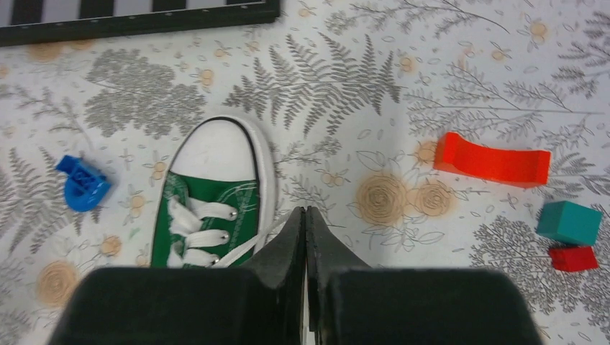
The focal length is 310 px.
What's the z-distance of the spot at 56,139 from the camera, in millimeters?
Roughly 295 mm.

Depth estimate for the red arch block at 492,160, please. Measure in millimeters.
Roughly 244 mm.

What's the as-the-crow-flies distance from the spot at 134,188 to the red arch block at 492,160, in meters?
Roughly 0.31 m.

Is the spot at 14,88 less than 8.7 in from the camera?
Nope.

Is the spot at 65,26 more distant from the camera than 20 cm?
Yep.

